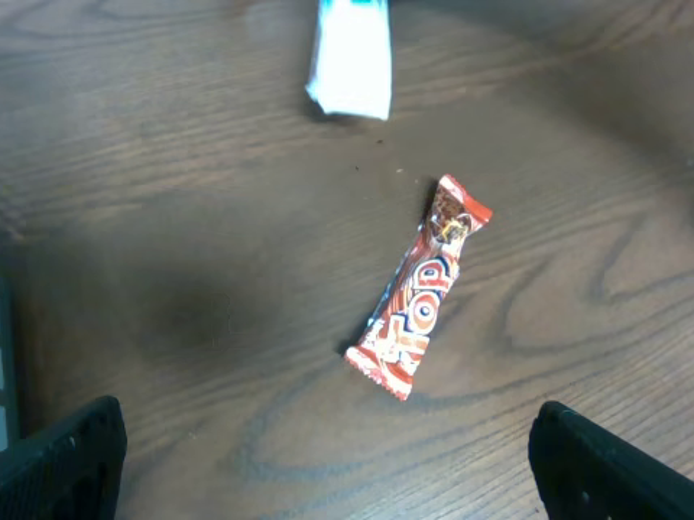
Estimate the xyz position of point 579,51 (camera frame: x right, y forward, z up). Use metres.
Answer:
(0.258, 0.530, 0.233)

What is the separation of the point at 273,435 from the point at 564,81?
458 mm

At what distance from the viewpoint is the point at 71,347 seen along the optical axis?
31.9cm

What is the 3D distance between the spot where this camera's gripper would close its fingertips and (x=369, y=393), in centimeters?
24.7

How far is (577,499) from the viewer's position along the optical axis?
82mm

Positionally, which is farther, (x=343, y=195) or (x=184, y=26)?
(x=184, y=26)

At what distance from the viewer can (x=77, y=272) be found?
34.3cm

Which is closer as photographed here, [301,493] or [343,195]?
[301,493]

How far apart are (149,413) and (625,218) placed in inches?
16.98

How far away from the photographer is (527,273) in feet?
1.300

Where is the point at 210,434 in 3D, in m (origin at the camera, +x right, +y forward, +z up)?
(-0.091, 0.308, -0.116)

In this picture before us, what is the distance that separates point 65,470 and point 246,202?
12.90 inches

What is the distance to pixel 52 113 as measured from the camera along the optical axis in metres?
0.402

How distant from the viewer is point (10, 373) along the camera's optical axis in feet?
0.949

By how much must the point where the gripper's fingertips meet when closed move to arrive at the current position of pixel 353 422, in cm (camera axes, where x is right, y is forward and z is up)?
(0.9, 22.9, -7.8)

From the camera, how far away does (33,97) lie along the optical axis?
40.8cm

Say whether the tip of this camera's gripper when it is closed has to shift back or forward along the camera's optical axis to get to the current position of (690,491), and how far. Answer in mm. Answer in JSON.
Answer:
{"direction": "back", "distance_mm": 33}

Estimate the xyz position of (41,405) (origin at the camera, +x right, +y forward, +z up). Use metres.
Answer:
(-0.202, 0.300, -0.096)

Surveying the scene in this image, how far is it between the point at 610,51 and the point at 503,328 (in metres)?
0.377

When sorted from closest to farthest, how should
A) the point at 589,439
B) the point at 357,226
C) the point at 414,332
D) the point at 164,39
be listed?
the point at 589,439, the point at 414,332, the point at 357,226, the point at 164,39

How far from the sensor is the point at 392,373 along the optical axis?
0.336m

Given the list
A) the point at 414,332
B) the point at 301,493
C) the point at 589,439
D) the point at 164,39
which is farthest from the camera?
the point at 164,39

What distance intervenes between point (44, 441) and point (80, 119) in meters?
0.412

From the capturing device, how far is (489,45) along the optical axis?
20.21 inches

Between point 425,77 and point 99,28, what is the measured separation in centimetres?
33.0

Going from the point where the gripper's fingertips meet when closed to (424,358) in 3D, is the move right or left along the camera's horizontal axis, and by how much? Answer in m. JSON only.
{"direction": "right", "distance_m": 0.062}

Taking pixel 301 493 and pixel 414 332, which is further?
pixel 414 332
